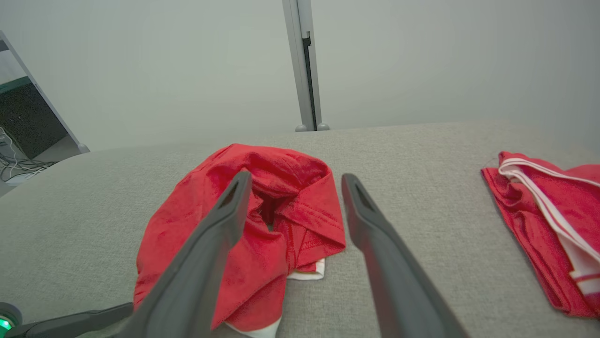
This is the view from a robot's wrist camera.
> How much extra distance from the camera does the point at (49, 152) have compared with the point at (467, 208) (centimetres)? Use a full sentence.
Relative to the point at (467, 208), the point at (49, 152) is further back by 138.6 cm.
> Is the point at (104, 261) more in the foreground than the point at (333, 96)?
Yes.
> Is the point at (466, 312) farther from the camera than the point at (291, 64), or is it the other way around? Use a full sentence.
Ranking the point at (466, 312) and the point at (291, 64) by depth, the farther comes out as the point at (291, 64).
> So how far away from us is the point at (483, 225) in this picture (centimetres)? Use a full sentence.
Looking through the camera, the point at (483, 225) is about 21.2 cm away.
